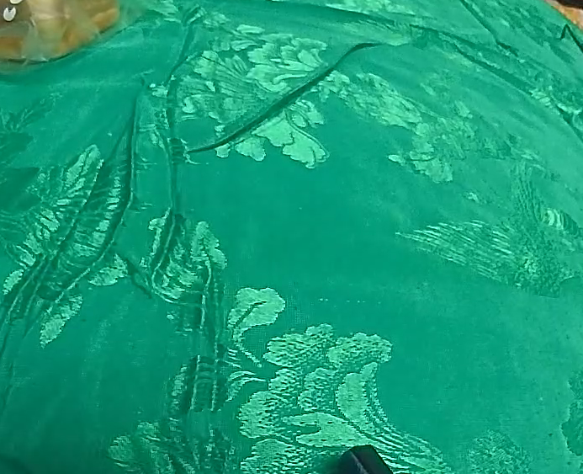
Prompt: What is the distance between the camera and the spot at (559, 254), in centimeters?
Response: Roughly 20.7 cm from the viewpoint.

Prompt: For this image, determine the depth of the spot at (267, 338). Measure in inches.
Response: 5.7 in.

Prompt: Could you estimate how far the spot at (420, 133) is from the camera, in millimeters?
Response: I'd estimate 245 mm.

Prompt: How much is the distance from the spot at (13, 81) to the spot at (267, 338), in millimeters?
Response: I'd say 174 mm.

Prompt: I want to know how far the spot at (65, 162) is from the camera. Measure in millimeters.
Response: About 178 mm from the camera.

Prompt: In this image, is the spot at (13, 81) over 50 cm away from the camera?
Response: no

